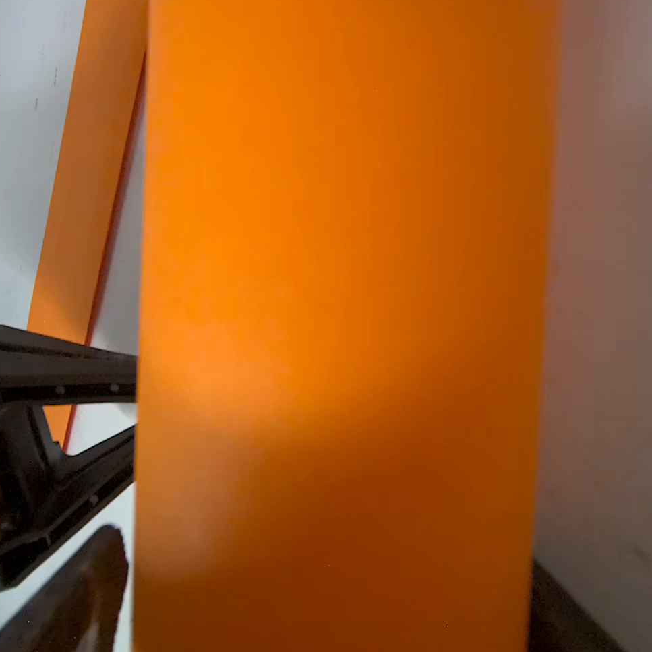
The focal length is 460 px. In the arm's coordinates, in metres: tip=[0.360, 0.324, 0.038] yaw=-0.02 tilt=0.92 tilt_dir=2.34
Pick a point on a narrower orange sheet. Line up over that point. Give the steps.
Narrower orange sheet: at (114, 29)
Where the gripper would land: (297, 546)
Offset right in the picture ~ -0.156 m
Offset up in the picture ~ 0.197 m
Picture right, in the arm's axes = (cos(yaw), sin(yaw)) = (cos(-0.02), sin(-0.02)) = (1.000, -0.020)
Picture up, in the arm's axes = (-sin(yaw), cos(yaw)) = (0.020, 1.000)
Move = offset right * picture right + offset up * picture up = -0.156 * (1.000, -0.020) + 0.197 * (0.020, 1.000) = (-0.152, 0.200) m
New position = tip + move = (0.360, 0.324) + (-0.152, 0.200) = (0.208, 0.524) m
Length of the move = sqrt((-0.152)**2 + 0.200**2) = 0.251 m
Already lined up (within 0.02 m)? 0.251 >= 0.02, so no
